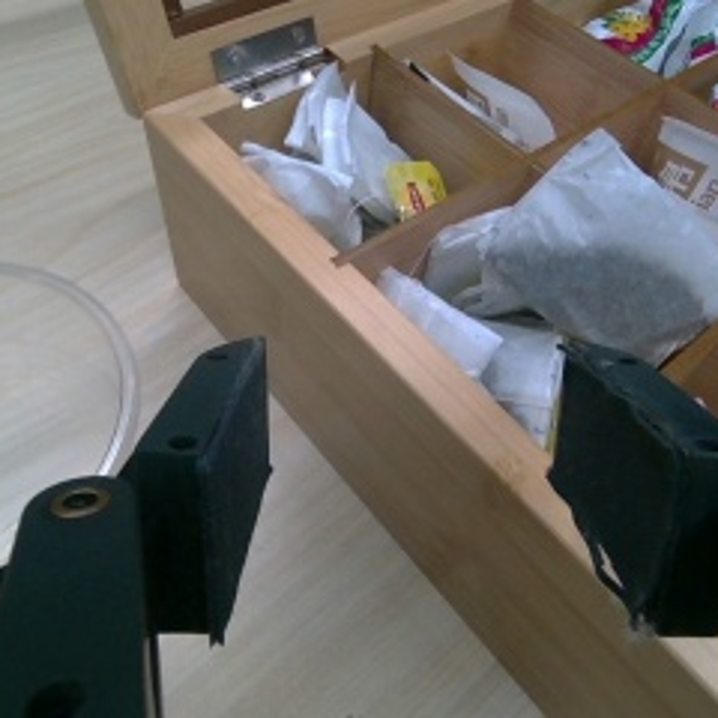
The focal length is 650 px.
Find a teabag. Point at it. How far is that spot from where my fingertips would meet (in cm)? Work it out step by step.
Where the fingertips would meet: at (417, 402), depth ~ 11.4 cm
Teabag: at (602, 252), depth ~ 15.2 cm
Forward = object depth - fingertip depth = 15.2 - 11.4 = 3.8 cm
Right of the fingertips ~ 4.7 cm
Down from the fingertips ~ -3.3 cm
Distance = sqrt(forward**2 + right**2 + down**2) = sqrt(3.8**2 + 4.7**2 + (-3.3)**2) = 6.9 cm
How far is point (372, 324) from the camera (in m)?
0.149
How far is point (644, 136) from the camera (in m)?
0.219
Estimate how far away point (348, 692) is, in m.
0.172
